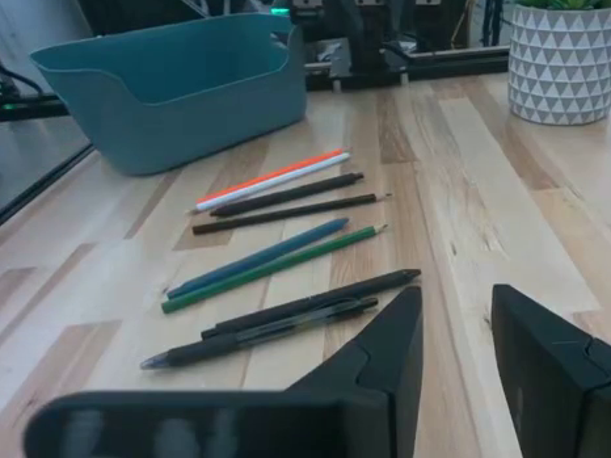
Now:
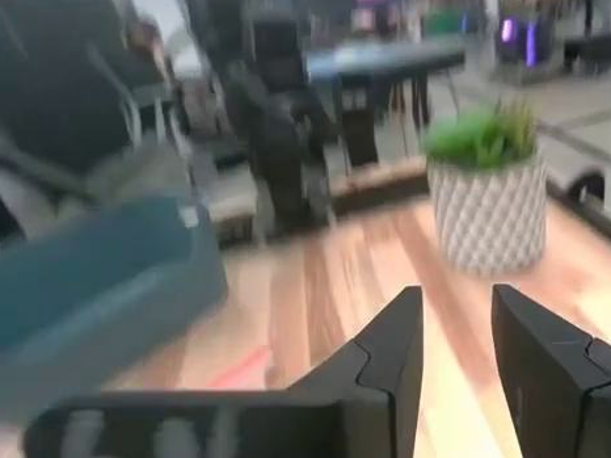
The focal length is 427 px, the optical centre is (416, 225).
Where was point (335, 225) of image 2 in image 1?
[407, 84]
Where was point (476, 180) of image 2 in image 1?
[561, 19]
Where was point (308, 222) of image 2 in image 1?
[382, 77]
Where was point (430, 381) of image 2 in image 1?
[490, 181]
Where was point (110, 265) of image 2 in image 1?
[205, 79]
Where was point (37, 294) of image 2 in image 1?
[147, 86]
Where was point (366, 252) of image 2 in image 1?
[435, 101]
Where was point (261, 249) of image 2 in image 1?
[337, 94]
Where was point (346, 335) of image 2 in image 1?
[414, 149]
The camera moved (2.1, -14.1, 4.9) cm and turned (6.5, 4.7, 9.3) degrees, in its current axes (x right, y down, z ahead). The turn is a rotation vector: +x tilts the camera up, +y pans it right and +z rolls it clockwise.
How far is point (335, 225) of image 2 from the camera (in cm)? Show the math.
In image 1: (407, 84)
Lens distortion: small
Without the rotation = (407, 84) rotated by (-6.5, -4.7, -9.3) degrees = (354, 141)
Shift in y = 141 - 225 = -84 px
Pixels from centre = 141 - 225 = -84 px
Depth = (focal length * move down - pixels from centre * move ahead) / shift = (427 * (-14.1) - (-84) * 4.9) / (-84) = (-6020.7 - (-411.6)) / (-84) = -5609.1 / (-84) = 66.8 cm
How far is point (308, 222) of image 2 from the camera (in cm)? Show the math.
In image 1: (382, 77)
Lens distortion: small
Without the rotation = (382, 77) rotated by (-6.5, -4.7, -9.3) degrees = (329, 138)
Shift in y = 138 - 222 = -84 px
Pixels from centre = 138 - 225 = -87 px
Depth = (focal length * move down - pixels from centre * move ahead) / shift = (427 * (-14.1) - (-87) * 4.9) / (-84) = (-6020.7 - (-426.3)) / (-84) = -5594.4 / (-84) = 66.6 cm
